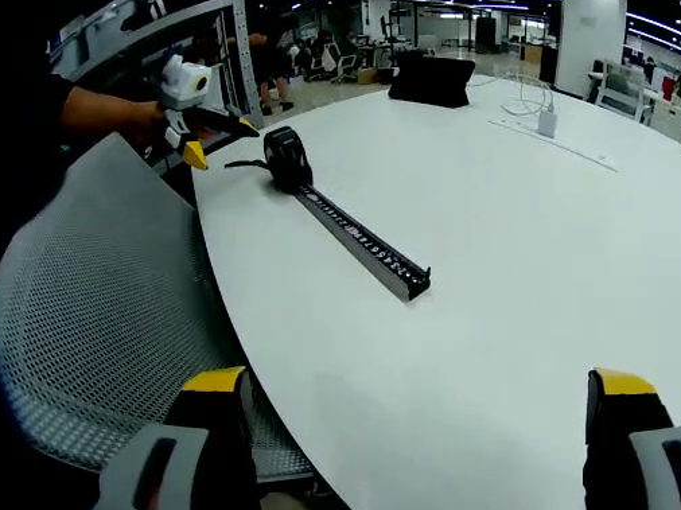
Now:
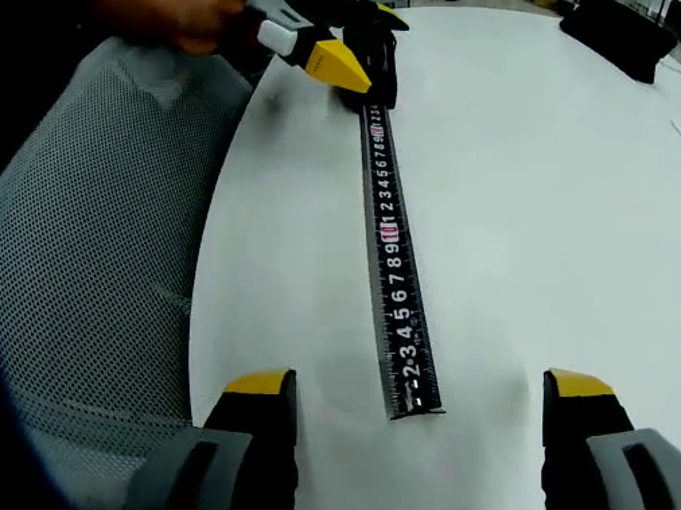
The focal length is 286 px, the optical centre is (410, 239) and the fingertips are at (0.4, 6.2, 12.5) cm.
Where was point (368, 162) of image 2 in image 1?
[327, 220]
